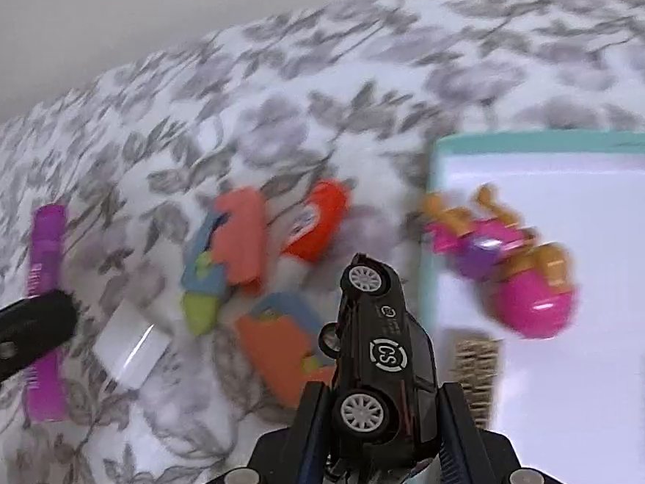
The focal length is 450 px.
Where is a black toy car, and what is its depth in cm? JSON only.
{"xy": [381, 375], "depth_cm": 10.7}
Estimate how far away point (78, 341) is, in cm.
28.8
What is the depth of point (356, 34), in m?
0.36
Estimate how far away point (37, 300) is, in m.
0.12
